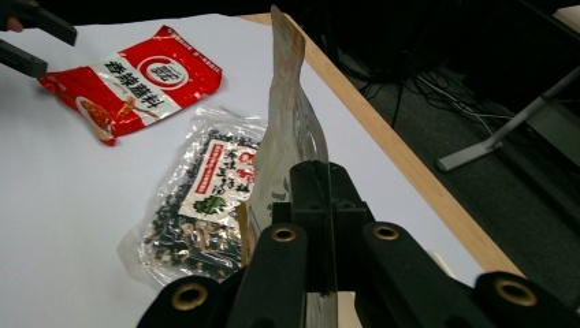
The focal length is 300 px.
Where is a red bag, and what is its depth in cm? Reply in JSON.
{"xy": [126, 92], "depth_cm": 42.2}
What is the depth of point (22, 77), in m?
0.409
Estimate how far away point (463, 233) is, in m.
0.452
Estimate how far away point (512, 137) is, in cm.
175.5
